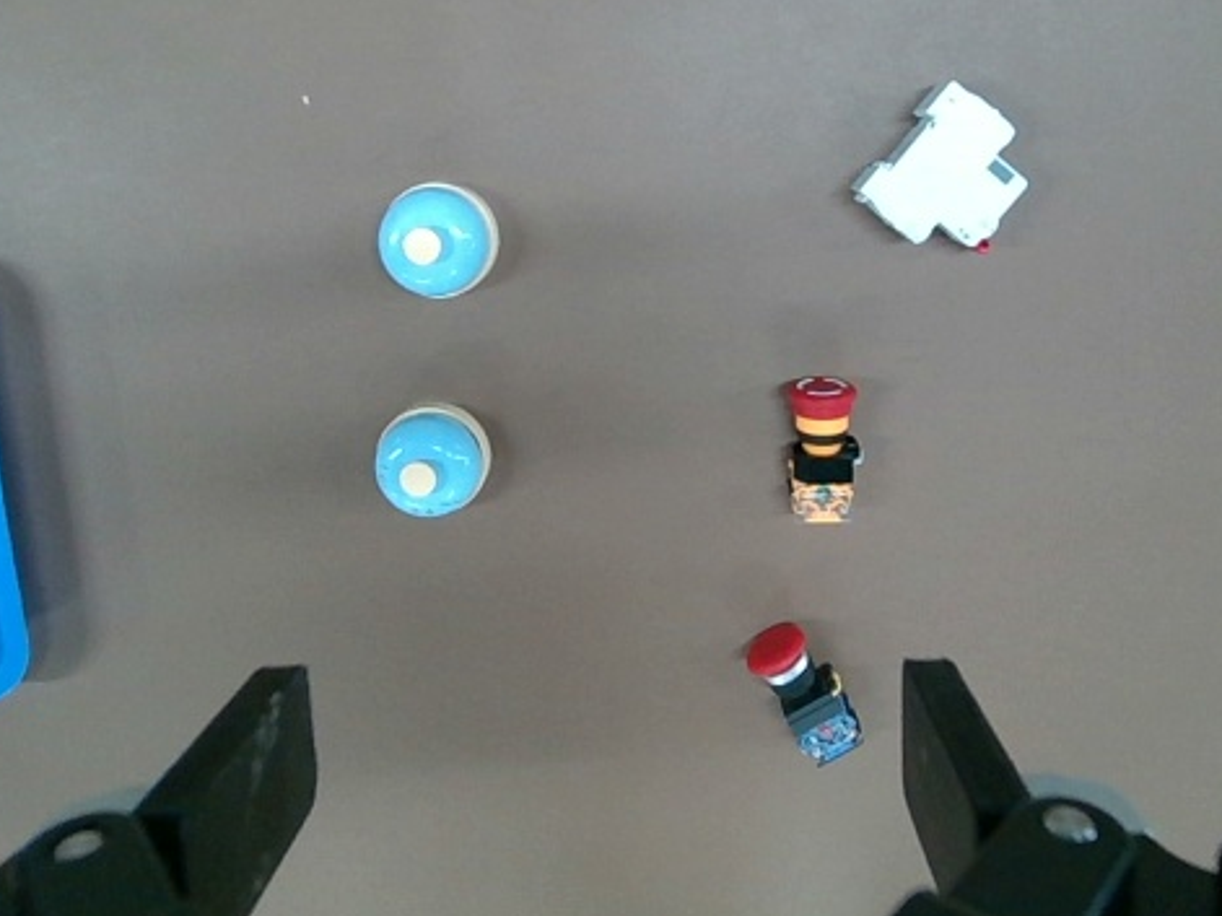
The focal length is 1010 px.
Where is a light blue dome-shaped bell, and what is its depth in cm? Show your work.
Position in the image: (434, 447)
Edge pixels: (377, 461), (489, 461)
Apparent size = 489 - 377 = 112 px
True size ~ 6.0 cm
Distance = focal length * true size / apparent size = 1010 * 6.0 / 112 = 54.1 cm
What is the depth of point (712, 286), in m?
0.564
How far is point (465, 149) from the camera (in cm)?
55.4
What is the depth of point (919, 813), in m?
0.137
